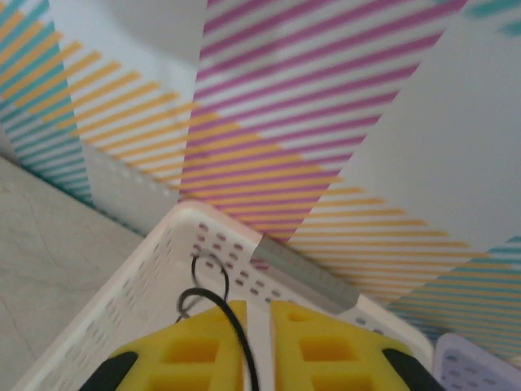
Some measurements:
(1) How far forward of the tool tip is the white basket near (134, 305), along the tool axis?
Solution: 11.1 cm.
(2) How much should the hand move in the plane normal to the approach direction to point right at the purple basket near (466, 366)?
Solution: Right: 15.0 cm, then down: 13.7 cm.
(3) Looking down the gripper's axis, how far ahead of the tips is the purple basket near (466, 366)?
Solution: 8.2 cm.
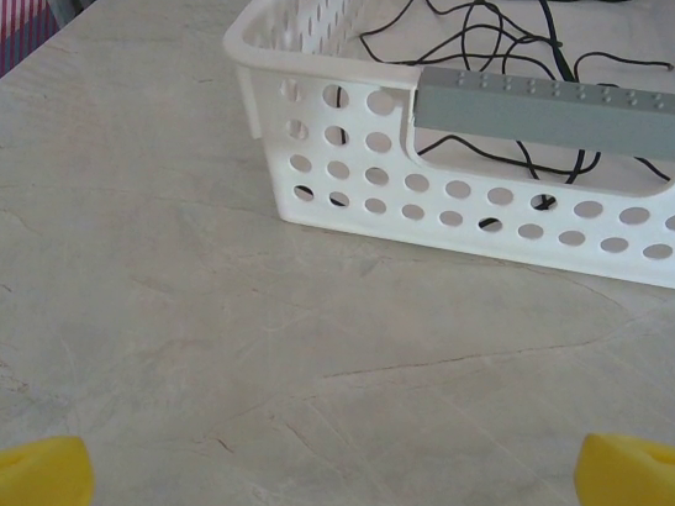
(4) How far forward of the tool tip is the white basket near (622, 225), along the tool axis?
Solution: 8.8 cm.
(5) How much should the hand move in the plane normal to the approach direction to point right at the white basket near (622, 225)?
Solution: Right: 10.0 cm, then up: 1.7 cm.
